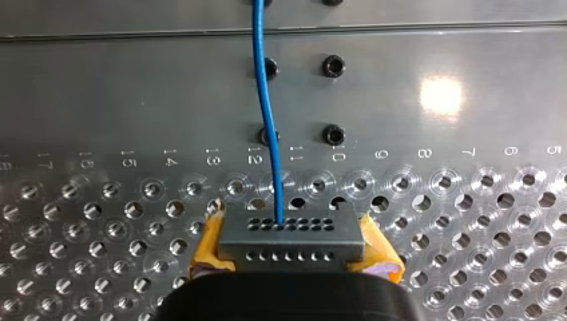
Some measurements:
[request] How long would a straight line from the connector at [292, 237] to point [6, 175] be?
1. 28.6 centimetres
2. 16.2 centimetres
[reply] 2. 16.2 centimetres
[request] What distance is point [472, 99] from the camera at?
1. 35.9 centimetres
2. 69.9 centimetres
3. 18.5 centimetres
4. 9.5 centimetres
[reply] 3. 18.5 centimetres
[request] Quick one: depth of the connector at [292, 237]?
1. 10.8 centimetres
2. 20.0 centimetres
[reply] 1. 10.8 centimetres
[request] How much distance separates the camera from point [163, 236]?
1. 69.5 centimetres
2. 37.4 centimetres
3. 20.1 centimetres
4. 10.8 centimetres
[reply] 3. 20.1 centimetres
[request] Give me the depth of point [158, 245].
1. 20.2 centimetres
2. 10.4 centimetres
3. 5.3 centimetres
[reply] 1. 20.2 centimetres
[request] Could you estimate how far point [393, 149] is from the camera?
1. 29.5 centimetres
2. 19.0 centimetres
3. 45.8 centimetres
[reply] 2. 19.0 centimetres
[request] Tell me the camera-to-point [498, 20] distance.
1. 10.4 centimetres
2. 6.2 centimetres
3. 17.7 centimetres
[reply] 3. 17.7 centimetres
